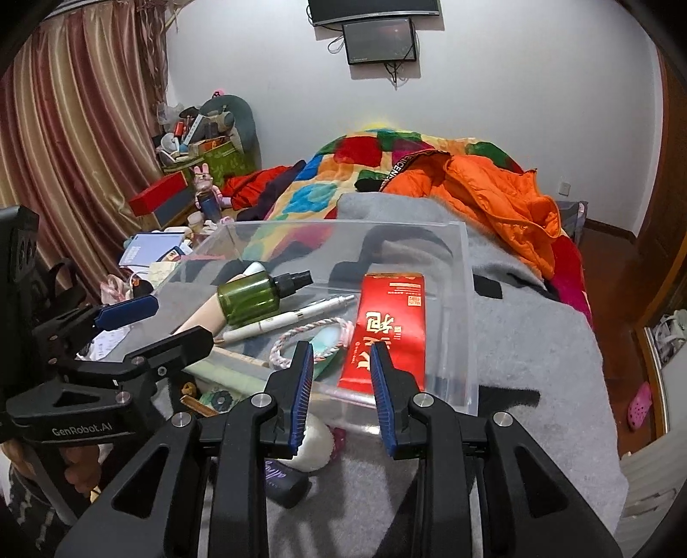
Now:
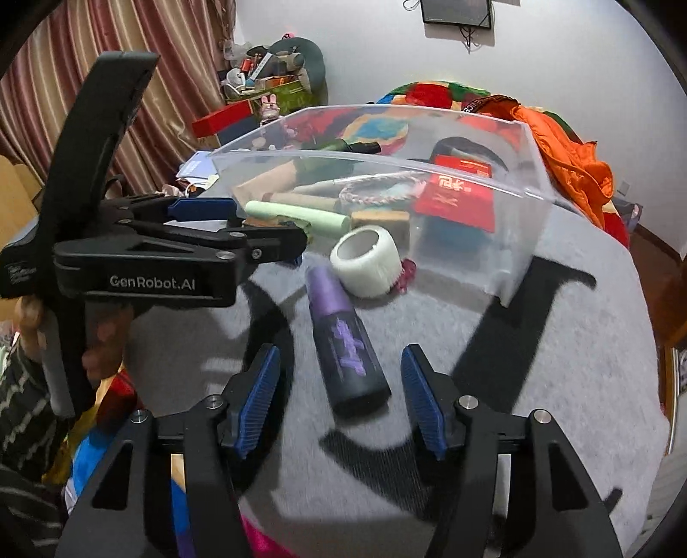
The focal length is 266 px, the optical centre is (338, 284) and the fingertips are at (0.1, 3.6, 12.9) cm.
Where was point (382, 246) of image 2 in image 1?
[311, 438]
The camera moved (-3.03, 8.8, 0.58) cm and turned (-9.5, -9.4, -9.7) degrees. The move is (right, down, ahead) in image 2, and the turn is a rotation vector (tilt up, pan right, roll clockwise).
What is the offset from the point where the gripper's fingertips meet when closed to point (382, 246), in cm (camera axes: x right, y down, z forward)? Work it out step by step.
In image 1: (311, 438)
Lens distortion: too large to triangulate
Depth ≈ 14.0 cm
Right of the camera = (x - centre x) · depth / focal length = (382 - 338) · 14.0 / 266 = 2.3 cm
Down from the camera = (y - centre y) · depth / focal length = (246 - 284) · 14.0 / 266 = -2.0 cm
From the fingertips = (right, down, depth) - fingertips = (2.3, -2.0, 14.0) - (0.1, 3.6, 12.9) = (2.2, -5.6, 1.1) cm
Between the fingers? no
